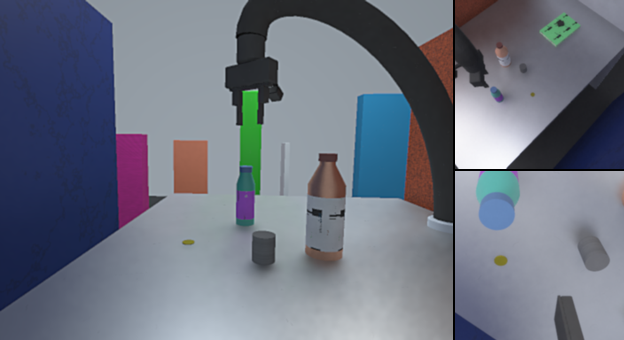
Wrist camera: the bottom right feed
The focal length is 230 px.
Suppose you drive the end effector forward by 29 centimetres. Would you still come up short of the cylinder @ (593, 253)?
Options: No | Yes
No
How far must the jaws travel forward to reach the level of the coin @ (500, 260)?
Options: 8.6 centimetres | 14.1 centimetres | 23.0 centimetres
23.0 centimetres
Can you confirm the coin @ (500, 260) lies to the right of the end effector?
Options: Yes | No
No
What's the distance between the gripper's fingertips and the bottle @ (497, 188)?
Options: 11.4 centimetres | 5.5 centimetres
11.4 centimetres
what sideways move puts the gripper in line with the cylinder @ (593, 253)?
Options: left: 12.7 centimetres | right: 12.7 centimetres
right: 12.7 centimetres
